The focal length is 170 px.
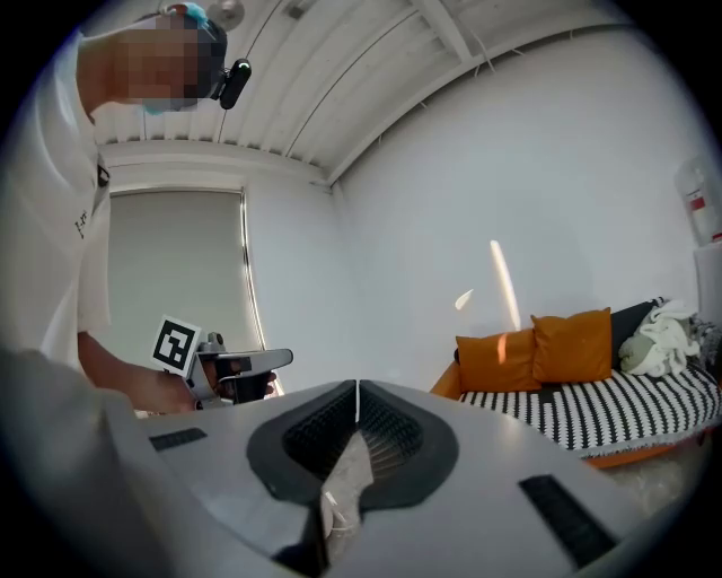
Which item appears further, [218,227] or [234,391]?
[218,227]

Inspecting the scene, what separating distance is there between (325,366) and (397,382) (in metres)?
0.726

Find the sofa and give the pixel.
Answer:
(536,351)

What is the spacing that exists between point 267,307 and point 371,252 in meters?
1.055

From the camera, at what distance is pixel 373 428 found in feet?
0.281

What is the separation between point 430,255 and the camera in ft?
4.150

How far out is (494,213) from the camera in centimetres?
90.2

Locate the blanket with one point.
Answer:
(615, 410)

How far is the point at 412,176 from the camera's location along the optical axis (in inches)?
50.56

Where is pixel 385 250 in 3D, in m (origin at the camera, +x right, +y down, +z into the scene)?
(0.222, -0.375, 1.546)

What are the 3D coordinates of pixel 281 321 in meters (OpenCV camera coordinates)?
(-0.599, 0.230, 1.200)

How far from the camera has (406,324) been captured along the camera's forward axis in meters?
1.442

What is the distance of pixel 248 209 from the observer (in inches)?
48.77

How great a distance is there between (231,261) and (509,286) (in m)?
2.034

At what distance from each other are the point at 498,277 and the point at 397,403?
1.236m

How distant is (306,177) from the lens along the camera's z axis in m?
1.655

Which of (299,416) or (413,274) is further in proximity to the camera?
(413,274)

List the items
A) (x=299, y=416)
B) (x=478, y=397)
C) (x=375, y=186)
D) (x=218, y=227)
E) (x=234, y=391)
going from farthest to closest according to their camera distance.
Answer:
(x=375, y=186), (x=218, y=227), (x=478, y=397), (x=234, y=391), (x=299, y=416)

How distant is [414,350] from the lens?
4.588ft
